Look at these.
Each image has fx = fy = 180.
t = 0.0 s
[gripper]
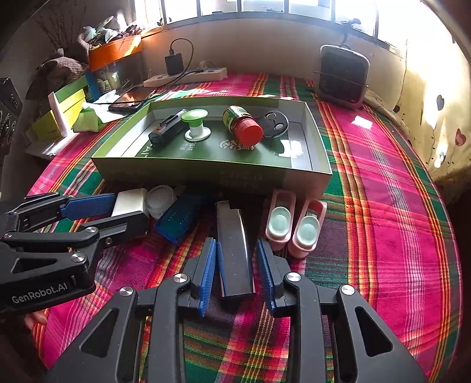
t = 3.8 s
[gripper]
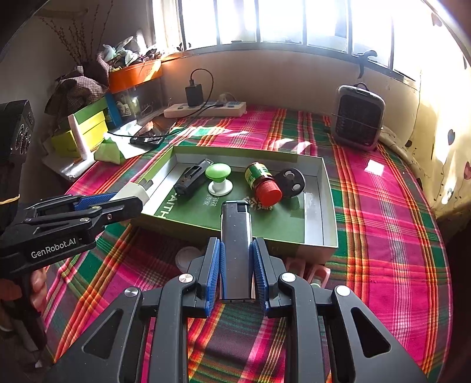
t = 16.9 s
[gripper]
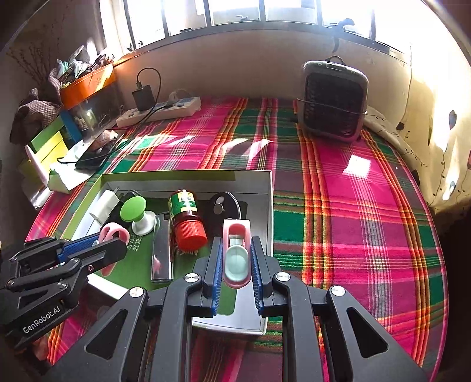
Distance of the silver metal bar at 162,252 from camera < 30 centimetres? yes
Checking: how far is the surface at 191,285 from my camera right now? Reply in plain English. Its depth is about 7.4 centimetres.
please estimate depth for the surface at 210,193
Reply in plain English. That's 20.9 centimetres.
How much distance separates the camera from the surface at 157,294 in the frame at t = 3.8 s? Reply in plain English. It's roughly 6.9 centimetres from the lens.
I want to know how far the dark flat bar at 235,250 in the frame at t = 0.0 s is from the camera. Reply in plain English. I'd say 11.6 centimetres.
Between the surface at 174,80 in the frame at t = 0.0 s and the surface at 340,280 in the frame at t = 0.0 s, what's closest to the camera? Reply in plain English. It looks like the surface at 340,280 in the frame at t = 0.0 s is nearer.
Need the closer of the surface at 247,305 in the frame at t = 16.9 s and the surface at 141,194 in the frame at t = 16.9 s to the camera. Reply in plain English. The surface at 247,305 in the frame at t = 16.9 s sits closer.
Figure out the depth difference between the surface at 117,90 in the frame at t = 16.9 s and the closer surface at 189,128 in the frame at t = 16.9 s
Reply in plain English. Roughly 14.6 centimetres.
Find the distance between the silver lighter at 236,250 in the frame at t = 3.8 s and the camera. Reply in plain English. Maybe 11.3 centimetres.
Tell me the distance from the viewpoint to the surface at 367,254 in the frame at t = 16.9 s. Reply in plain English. I'd say 14.2 centimetres.
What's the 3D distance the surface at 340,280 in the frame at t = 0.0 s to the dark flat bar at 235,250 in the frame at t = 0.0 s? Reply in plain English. My estimate is 8.2 centimetres.
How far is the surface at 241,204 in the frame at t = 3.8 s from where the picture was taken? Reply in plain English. Around 14.1 centimetres.
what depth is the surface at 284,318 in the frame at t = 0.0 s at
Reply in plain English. Roughly 9.5 centimetres.
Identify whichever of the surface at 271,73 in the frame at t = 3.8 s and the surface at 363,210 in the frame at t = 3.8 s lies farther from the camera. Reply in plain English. The surface at 271,73 in the frame at t = 3.8 s, it's more distant.
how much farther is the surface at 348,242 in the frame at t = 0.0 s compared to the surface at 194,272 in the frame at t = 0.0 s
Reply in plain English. The surface at 348,242 in the frame at t = 0.0 s is 4.1 centimetres farther back.
